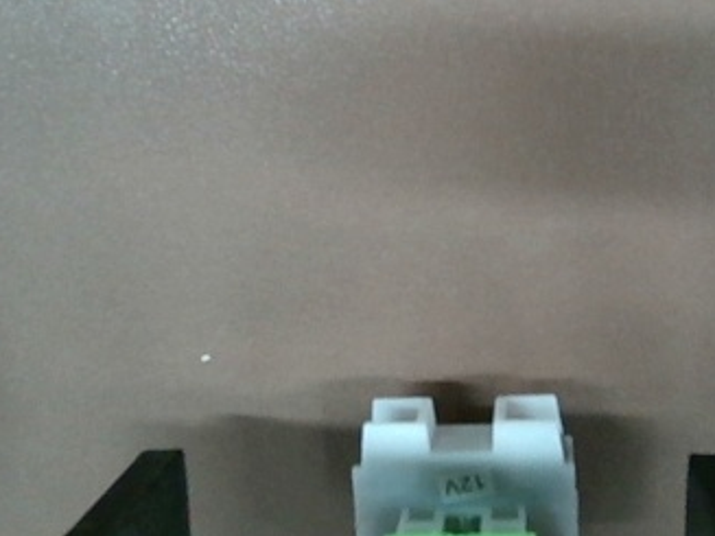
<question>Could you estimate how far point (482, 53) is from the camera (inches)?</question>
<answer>5.6 inches or so.</answer>
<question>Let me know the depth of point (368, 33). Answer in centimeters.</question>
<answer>It's about 14.5 centimeters away.</answer>
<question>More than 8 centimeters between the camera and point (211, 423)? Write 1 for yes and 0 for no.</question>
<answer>1</answer>
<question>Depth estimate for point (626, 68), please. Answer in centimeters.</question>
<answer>It's 13.8 centimeters away.</answer>
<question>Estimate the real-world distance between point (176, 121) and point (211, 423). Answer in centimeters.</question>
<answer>Close to 5.7 centimeters.</answer>
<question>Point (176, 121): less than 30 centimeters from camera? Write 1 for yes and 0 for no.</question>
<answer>1</answer>
